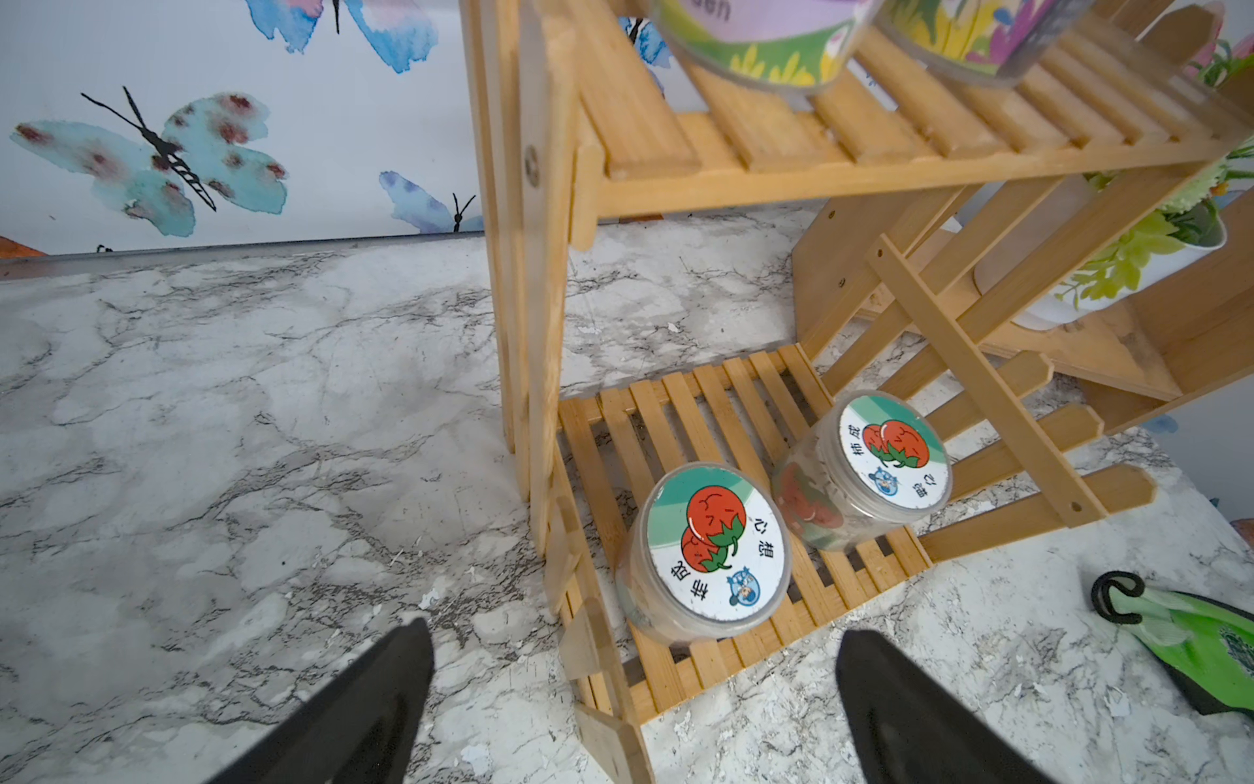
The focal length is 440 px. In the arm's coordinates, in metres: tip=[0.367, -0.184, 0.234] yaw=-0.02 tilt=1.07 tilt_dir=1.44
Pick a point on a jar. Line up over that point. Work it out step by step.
Jar: pixel (703, 575)
Going straight down, the gripper lands at: (561, 690)
Gap right in the picture ≈ 0.058 m
Gap up in the picture ≈ 0.041 m
Picture right, in the arm's axes = (cos(yaw), sin(yaw)) = (cos(-0.02), sin(-0.02)) = (1.000, -0.020)
Picture up, in the arm's axes = (-sin(yaw), cos(yaw)) = (0.020, 1.000)
Move = gap right · picture right + gap up · picture up = 0.058 · (1.000, -0.020) + 0.041 · (0.020, 1.000) = (0.059, 0.040) m
New position = tip + move = (0.367, -0.184) + (0.059, 0.040) = (0.426, -0.144) m
Distance to move = √(0.059² + 0.040²) = 0.071 m
Lined up to begin with (within 0.02 m)? 0.071 ≥ 0.02, so no
